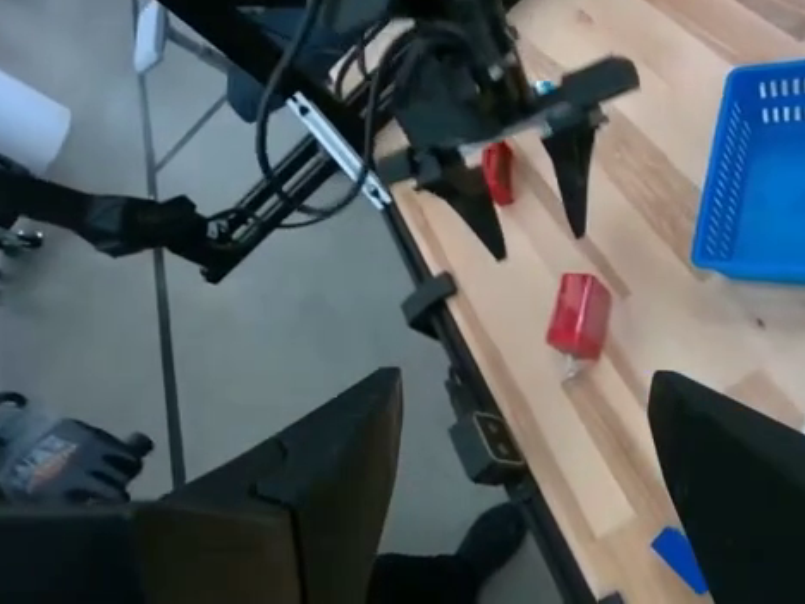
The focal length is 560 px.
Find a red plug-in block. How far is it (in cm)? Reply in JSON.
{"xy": [583, 305], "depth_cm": 40.8}
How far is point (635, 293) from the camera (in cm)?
43.8
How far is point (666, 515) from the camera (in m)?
0.371
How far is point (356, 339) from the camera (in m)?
1.771
